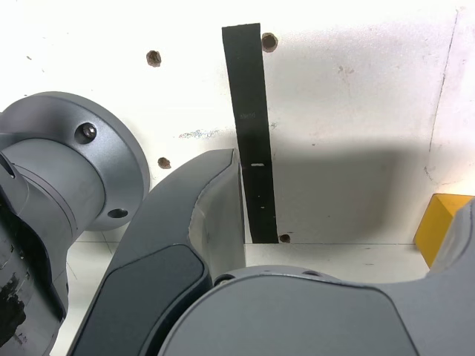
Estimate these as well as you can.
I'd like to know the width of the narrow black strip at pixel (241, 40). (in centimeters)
Probably around 1.9 centimeters.
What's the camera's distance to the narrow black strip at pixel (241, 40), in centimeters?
It's 15.1 centimeters away.
